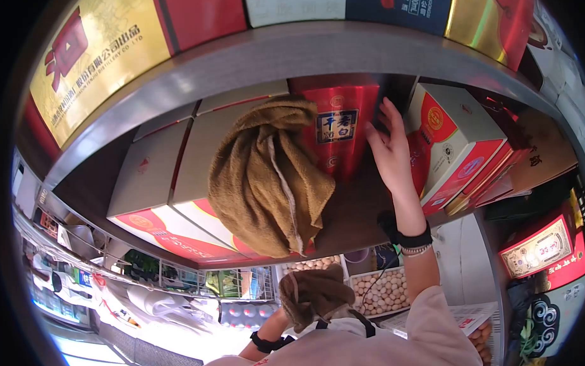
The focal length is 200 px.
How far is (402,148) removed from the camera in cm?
23.1

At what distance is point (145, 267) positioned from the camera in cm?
35.6

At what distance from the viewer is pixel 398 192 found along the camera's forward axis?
0.239 m

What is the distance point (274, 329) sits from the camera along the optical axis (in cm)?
32.5

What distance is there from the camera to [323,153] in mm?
359

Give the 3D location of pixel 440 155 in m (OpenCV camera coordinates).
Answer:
(0.217, -0.043, 0.225)

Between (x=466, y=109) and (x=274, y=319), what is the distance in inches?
20.74

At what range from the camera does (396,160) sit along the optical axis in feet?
0.755

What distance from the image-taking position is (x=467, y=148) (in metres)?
0.171

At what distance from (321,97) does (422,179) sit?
22.1cm

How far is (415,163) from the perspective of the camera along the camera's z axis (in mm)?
298

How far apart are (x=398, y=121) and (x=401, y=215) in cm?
13.9

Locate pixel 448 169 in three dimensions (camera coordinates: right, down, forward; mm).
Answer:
(223, -21, 214)

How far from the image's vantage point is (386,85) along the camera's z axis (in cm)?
34.8

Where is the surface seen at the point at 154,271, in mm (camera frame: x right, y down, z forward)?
(-353, 215, 359)
